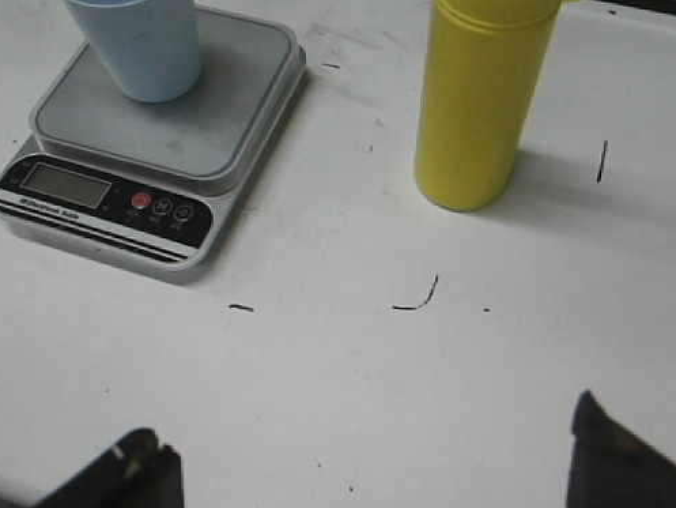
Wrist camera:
(1) where's the bottle at (478,91) from the tool tip, lateral vertical and depth
Answer in centimeters.
Solution: right 5.6, then up 4.4, then forward 25.7
